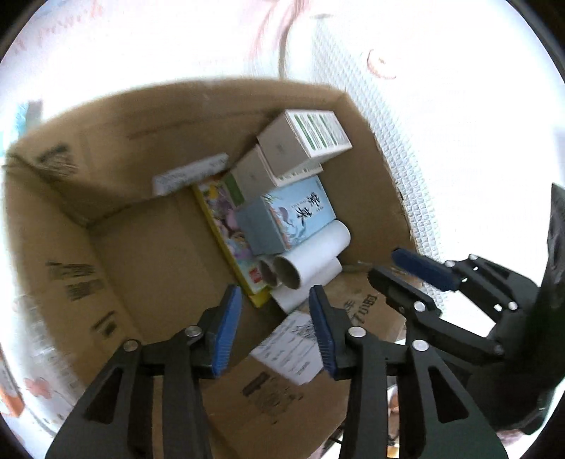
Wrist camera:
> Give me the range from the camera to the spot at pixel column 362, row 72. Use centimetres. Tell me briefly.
20.6 centimeters, roughly.
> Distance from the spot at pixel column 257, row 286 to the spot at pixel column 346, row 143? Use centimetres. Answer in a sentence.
I get 19.7 centimeters.
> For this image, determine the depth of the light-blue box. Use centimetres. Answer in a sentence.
I'd estimate 22.9 centimeters.
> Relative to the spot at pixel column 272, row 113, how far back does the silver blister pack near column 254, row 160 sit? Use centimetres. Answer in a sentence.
I don't see a silver blister pack.
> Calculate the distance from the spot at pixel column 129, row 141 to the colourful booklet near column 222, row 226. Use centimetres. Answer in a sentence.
It's about 15.7 centimeters.
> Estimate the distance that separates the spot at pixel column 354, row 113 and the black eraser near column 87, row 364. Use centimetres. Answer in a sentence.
I can't find the black eraser in this picture.
